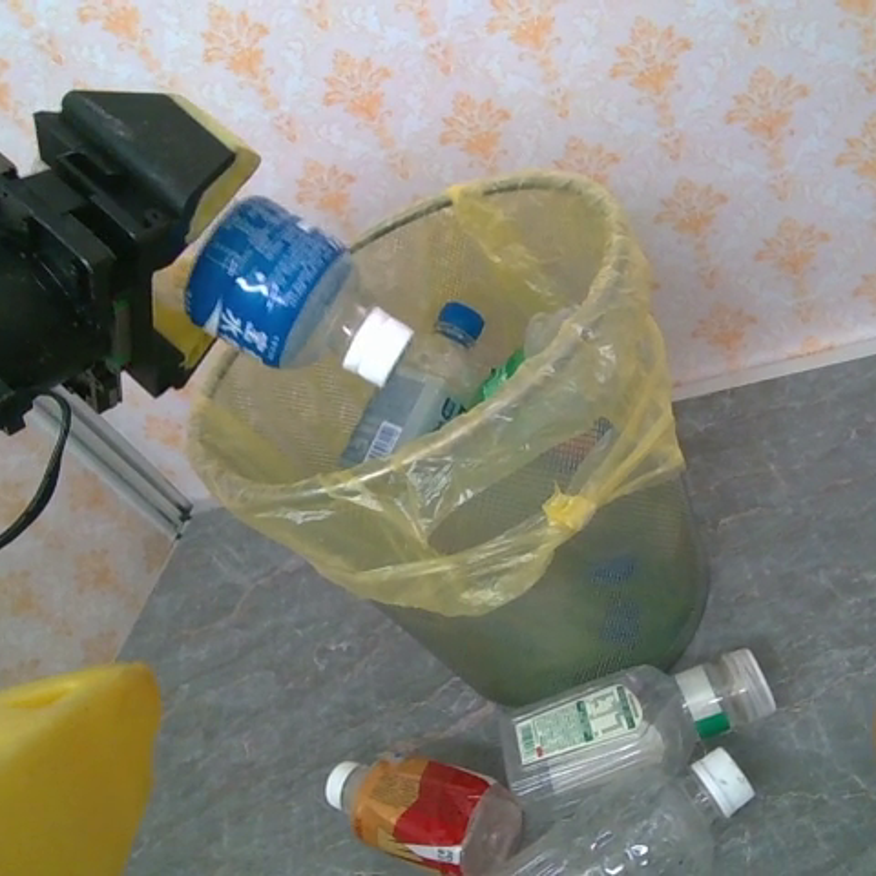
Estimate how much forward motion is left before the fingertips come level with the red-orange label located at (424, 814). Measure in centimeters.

21.0 centimeters along the approach axis.

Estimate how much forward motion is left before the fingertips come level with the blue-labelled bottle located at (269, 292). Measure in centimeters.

21.2 centimeters along the approach axis.

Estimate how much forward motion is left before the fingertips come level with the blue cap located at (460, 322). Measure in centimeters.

42.0 centimeters along the approach axis.

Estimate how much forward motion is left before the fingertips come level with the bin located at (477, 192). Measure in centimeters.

41.4 centimeters along the approach axis.

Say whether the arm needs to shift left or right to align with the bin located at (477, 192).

Left, I think.

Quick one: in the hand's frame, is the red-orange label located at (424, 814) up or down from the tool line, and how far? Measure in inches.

You'd move 12.4 inches down.

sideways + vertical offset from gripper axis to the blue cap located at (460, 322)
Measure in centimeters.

The gripper should go 4.1 centimeters to the left and 7.9 centimeters down.

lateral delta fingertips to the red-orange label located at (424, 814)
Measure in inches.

From here, 2.2 inches to the left.

